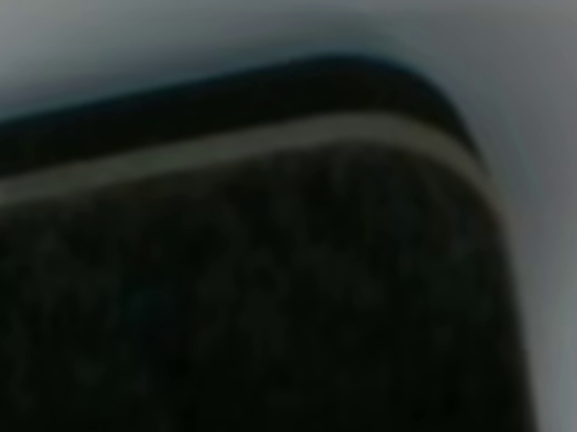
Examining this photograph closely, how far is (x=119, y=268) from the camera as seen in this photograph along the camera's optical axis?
7.9cm

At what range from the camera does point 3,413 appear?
8.2 cm

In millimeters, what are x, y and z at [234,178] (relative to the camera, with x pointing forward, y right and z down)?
(79, -3, -2)

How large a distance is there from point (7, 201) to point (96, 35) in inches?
1.04

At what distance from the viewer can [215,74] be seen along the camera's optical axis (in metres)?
0.104

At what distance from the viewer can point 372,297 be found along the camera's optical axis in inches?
3.19

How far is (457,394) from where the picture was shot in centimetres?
8.4

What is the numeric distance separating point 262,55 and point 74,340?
3.3cm

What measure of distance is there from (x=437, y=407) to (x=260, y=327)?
13 millimetres

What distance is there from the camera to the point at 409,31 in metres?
0.105

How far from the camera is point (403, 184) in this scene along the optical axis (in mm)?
80

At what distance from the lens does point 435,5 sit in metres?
0.104

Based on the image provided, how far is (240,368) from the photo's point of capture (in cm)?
8.2

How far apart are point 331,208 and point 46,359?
0.066ft

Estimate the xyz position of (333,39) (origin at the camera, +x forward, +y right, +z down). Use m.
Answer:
(0.104, 0.004, -0.014)

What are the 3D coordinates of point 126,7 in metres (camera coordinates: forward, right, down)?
(0.101, -0.012, -0.016)

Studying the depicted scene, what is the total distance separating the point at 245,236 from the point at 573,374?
5.3 centimetres
